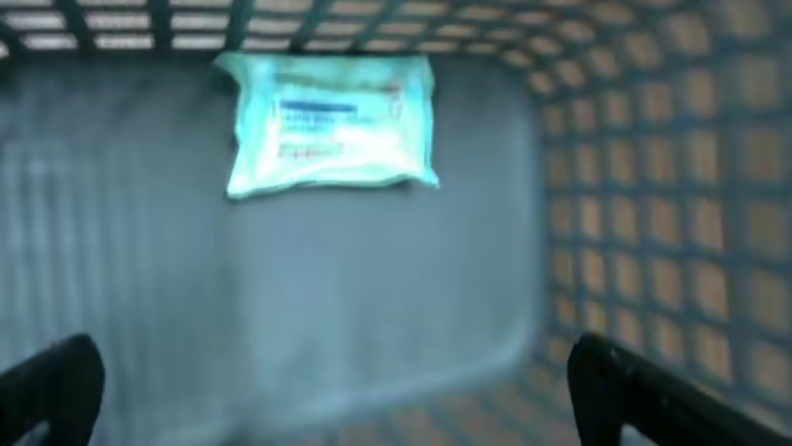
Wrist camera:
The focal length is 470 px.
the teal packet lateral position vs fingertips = Left 0.4 centimetres.
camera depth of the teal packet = 26.7 centimetres.
